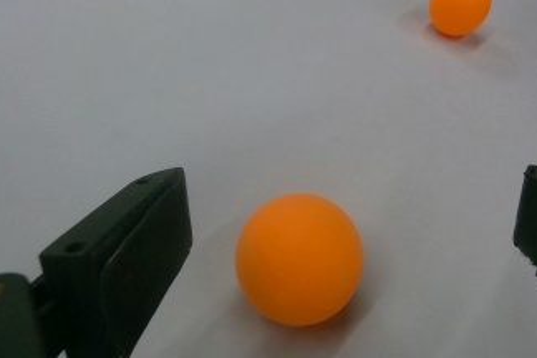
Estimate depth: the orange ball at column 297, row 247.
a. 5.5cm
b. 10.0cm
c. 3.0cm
b
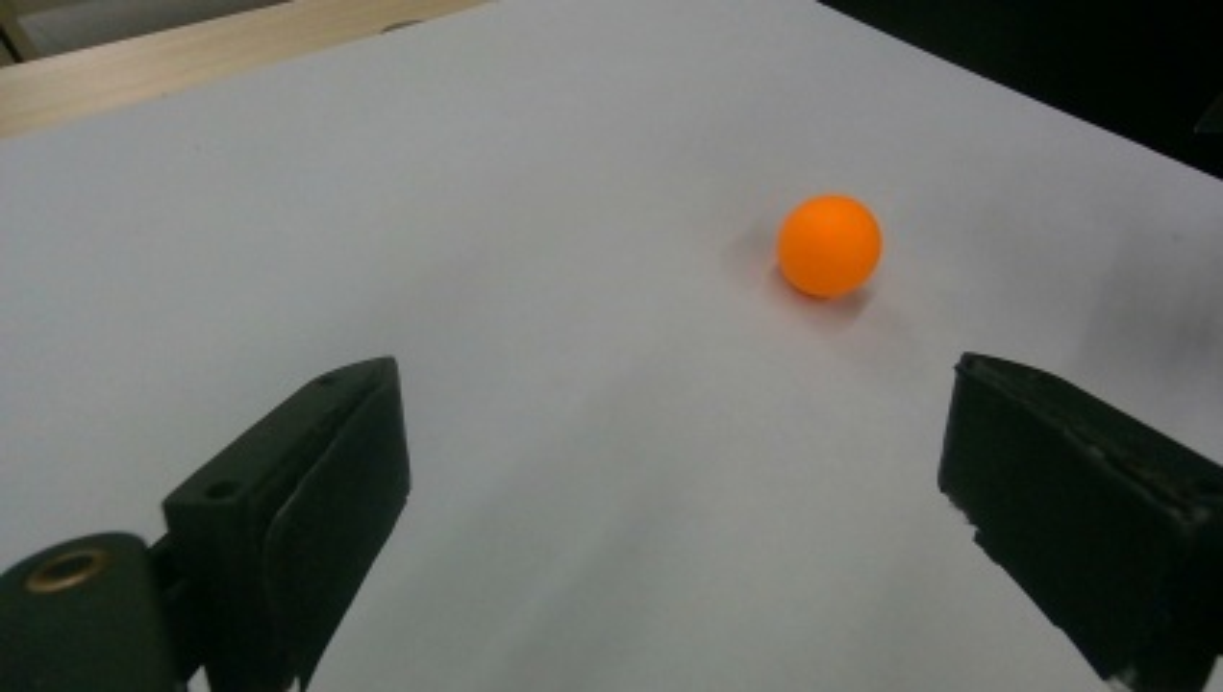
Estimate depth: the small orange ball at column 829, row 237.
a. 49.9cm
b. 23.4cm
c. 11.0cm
b
